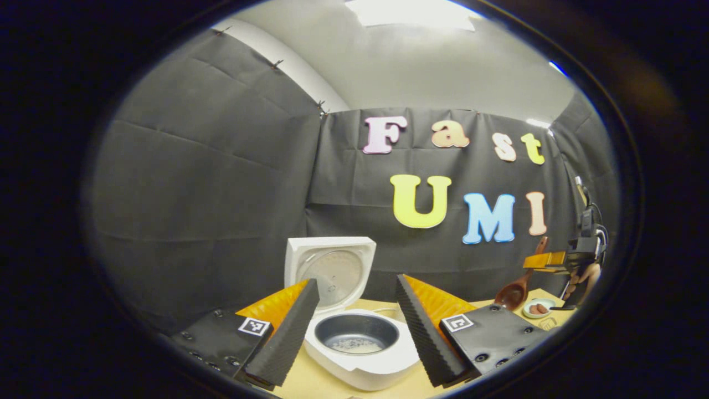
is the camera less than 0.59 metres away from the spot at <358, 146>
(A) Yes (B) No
(B) No
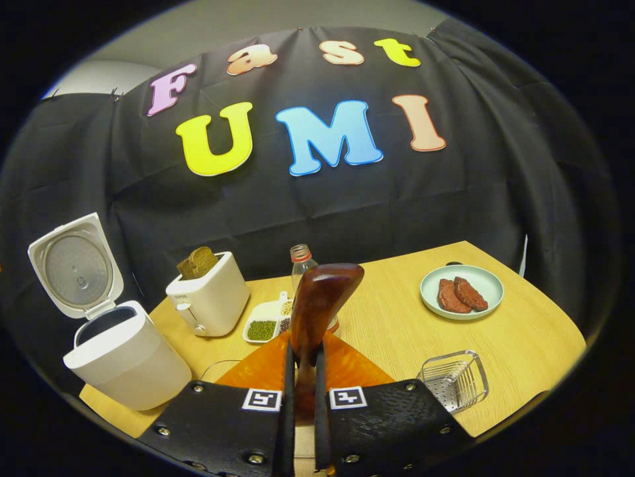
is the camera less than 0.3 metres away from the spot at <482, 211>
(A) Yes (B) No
(B) No
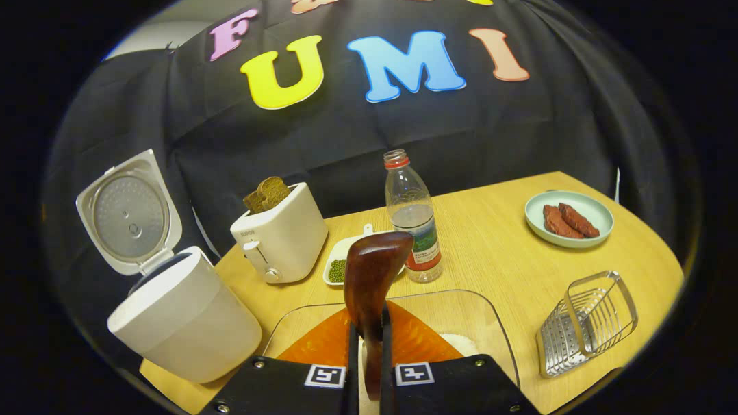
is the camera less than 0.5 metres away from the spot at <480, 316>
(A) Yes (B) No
(A) Yes
